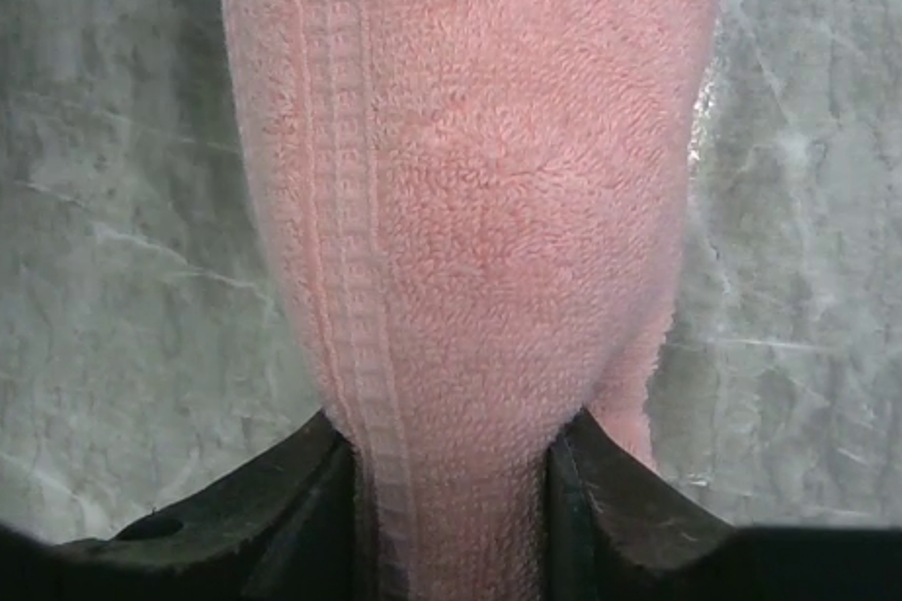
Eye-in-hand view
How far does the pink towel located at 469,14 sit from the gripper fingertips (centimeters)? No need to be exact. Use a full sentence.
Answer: The gap between the jaw tips and the pink towel located at 469,14 is about 7 cm.
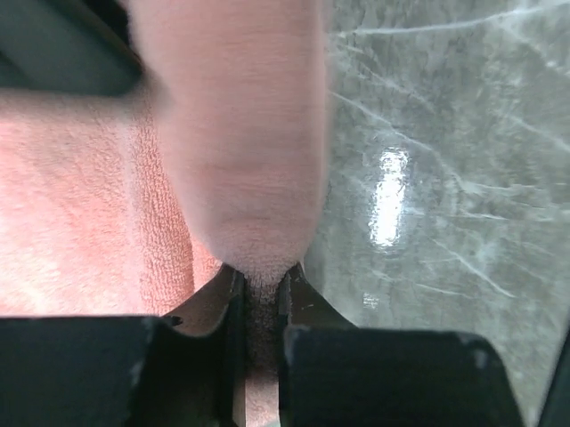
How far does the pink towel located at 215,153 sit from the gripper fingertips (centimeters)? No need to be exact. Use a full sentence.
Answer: The gap between the jaw tips and the pink towel located at 215,153 is about 5 cm.
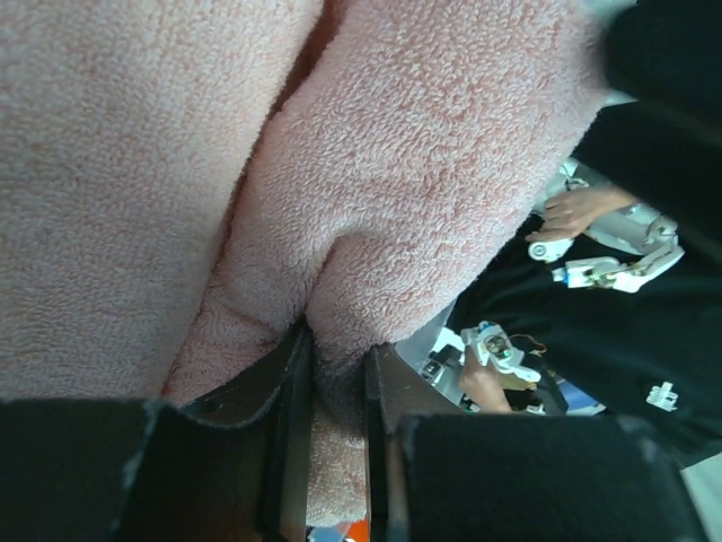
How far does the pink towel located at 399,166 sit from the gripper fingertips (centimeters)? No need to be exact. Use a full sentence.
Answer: The gap between the jaw tips and the pink towel located at 399,166 is about 6 cm.
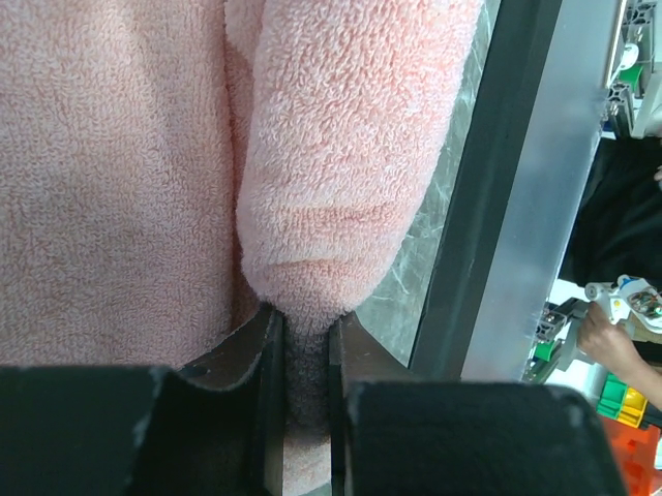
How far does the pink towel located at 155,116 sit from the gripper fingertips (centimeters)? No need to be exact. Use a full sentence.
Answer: The gap between the jaw tips and the pink towel located at 155,116 is about 8 cm.
